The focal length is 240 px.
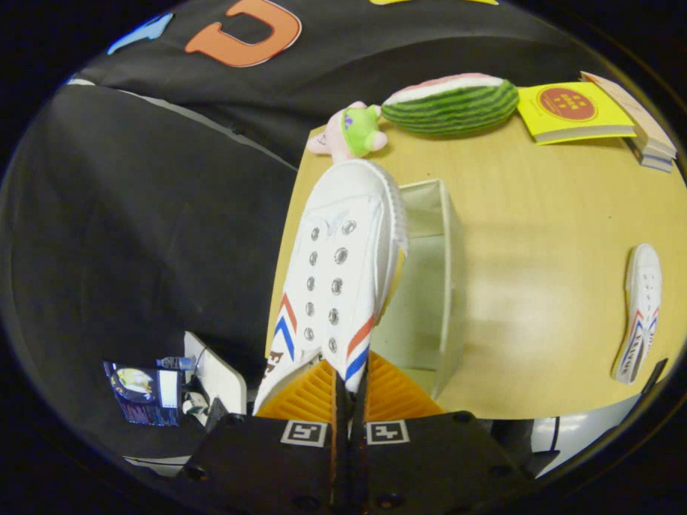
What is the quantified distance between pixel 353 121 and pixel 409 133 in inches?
5.64

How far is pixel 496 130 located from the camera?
35.8cm

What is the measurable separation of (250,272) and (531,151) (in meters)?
1.10

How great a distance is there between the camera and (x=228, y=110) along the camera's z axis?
0.61 metres

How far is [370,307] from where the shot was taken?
0.11 m

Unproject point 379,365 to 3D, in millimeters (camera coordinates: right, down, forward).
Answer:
(19, 67, 117)

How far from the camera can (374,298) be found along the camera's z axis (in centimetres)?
11.5

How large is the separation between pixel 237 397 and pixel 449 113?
1026mm

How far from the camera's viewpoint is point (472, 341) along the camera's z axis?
0.32 m

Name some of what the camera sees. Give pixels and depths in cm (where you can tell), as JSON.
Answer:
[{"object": "table", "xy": [538, 285], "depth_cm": 27.5}, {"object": "white shoe", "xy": [343, 263]}, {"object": "open storage box", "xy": [437, 285], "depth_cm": 37.1}]

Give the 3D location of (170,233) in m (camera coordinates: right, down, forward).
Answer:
(-0.636, -0.103, 0.711)

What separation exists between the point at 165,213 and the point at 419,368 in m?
0.92

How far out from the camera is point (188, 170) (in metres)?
0.67

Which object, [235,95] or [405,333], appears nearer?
[405,333]

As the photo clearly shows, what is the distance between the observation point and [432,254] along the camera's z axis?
15.30 inches

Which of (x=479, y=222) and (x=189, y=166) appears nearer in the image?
(x=479, y=222)

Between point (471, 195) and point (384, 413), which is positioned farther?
point (471, 195)

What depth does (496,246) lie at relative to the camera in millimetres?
332
